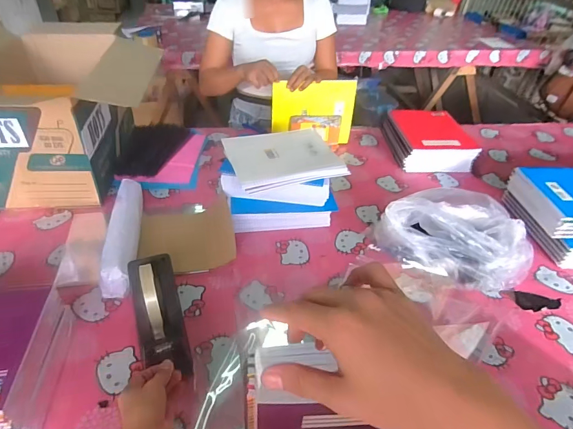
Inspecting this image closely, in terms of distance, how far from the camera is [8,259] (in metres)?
0.82

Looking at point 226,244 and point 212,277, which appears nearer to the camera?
point 212,277

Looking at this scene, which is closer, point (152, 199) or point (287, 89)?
point (152, 199)

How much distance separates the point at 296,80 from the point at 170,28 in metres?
1.69

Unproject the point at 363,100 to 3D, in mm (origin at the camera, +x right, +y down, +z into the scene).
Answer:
(537, -799, 2691)

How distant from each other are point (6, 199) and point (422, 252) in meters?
1.00

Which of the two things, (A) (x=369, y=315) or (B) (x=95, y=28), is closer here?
(A) (x=369, y=315)

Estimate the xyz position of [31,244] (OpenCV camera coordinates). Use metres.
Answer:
(-0.601, 0.072, 0.871)

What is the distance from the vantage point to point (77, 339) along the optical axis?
0.68 metres

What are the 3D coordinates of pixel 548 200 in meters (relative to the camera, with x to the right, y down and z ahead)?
(0.601, -0.031, 0.897)

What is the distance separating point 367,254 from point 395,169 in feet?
1.36

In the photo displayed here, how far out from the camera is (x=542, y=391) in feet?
2.16

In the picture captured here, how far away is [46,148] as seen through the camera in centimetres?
84.4

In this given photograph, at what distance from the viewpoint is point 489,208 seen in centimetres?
87.0

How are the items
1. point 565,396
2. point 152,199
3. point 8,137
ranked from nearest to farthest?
point 565,396 < point 8,137 < point 152,199

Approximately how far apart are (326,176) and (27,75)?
1.03 meters

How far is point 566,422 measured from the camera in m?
0.62

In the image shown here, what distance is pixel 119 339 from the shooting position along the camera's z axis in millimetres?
681

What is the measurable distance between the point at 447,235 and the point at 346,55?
171.2cm

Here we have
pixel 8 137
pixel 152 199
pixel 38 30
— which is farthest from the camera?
pixel 38 30

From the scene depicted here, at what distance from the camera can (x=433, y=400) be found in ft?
0.72

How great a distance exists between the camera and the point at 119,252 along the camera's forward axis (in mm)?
731

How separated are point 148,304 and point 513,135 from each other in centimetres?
139.5
